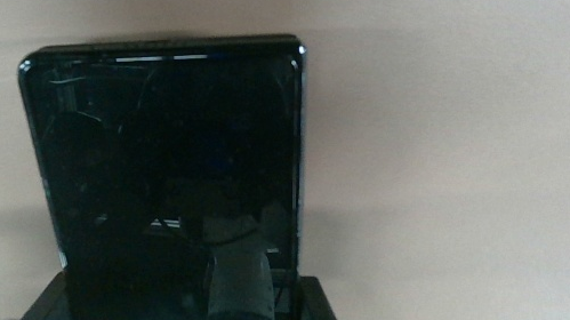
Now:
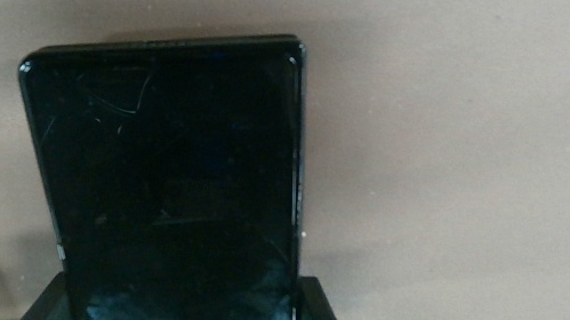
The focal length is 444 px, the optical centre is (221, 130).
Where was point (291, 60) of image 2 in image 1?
moved
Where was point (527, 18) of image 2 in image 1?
out of view
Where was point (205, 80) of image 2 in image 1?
moved
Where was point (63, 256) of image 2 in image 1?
moved
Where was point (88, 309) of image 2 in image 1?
moved
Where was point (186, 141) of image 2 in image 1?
moved
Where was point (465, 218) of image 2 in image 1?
out of view
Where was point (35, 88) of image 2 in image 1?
on the gripper
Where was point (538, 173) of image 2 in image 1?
out of view
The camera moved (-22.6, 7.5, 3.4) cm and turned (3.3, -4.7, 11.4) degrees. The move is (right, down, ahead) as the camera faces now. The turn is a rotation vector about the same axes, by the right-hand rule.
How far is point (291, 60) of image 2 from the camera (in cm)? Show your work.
Same point in image 1: it moved, so can't triangulate
Estimated depth ≈ 10.9 cm
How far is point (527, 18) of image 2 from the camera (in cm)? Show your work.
Same point in image 1: out of view, so can't triangulate
Estimated depth ≈ 12.7 cm
